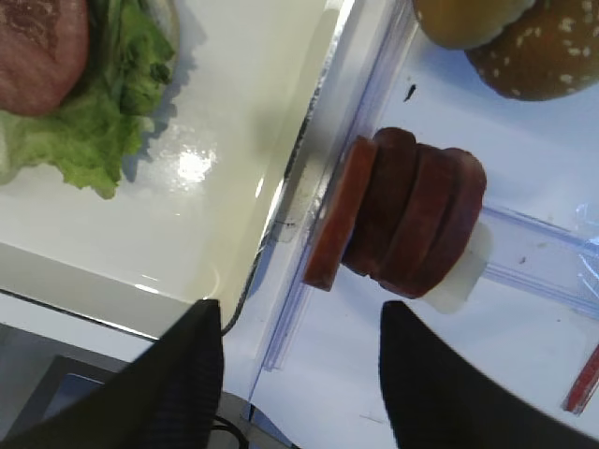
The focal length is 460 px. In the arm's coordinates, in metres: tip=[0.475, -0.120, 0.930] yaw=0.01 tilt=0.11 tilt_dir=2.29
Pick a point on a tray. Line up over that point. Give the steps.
Tray: pixel (124, 262)
Spot straight below the gripper: (309, 270)
Gap right in the image ≈ -0.097 m
Gap up in the image ≈ -0.028 m
Image right, in the arm's axes = (cos(yaw), sin(yaw)) = (cos(0.01), sin(0.01)) = (1.000, 0.010)
Image up, in the arm's axes = (-sin(yaw), cos(yaw)) = (-0.010, 1.000)
Move = gap right * image right + gap up * image up = -0.097 * (1.000, 0.010) + (-0.028) * (-0.010, 1.000) = (-0.097, -0.029) m
Target = tip + move = (0.475, -0.120) + (-0.097, -0.029) = (0.378, -0.149) m
Distance to move = sqrt((-0.097)^2 + (-0.029)^2) = 0.101 m
Lined up to begin with (within 0.02 m)? 0.101 >= 0.02, so no
